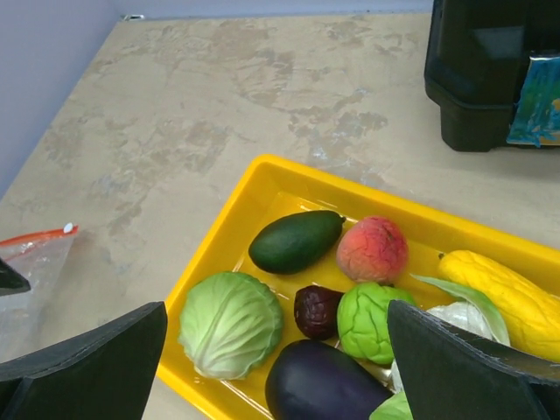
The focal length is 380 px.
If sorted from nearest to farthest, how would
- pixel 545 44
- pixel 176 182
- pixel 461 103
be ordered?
pixel 545 44, pixel 461 103, pixel 176 182

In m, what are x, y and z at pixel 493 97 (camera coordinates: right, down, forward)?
(0.168, -0.088, 0.297)

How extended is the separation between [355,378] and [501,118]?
24.1 cm

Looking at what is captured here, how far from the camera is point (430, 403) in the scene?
0.101 m

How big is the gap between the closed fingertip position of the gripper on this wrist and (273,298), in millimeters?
212

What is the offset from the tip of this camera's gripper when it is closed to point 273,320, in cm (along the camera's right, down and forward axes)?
(-0.4, 6.1, 19.3)

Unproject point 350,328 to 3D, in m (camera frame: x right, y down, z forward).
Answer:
(0.058, 0.097, 0.311)

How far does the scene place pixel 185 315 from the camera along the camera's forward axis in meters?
0.341

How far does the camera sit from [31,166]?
66.0cm

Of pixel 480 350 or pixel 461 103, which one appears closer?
pixel 480 350

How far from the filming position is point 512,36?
26.0 centimetres

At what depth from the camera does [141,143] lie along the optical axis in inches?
23.19

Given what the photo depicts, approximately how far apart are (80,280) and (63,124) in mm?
327

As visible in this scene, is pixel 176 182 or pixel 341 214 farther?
pixel 176 182

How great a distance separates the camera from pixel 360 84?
0.496 m

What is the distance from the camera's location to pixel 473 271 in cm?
30.7

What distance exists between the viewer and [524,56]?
0.266 metres

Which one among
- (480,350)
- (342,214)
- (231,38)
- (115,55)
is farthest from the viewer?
(115,55)

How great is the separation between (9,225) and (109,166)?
0.200 meters

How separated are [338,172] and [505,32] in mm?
223

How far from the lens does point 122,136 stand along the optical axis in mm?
612

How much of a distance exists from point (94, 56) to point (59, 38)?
0.071m

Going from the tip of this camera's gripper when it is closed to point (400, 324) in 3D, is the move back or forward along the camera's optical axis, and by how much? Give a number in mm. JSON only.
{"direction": "back", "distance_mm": 19}

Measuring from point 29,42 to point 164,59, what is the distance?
0.239 meters

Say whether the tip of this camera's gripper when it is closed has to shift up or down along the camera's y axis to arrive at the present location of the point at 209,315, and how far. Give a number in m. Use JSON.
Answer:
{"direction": "down", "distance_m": 0.054}

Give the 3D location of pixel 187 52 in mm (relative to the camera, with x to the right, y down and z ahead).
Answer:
(-159, -271, 652)

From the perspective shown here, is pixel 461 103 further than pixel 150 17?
No
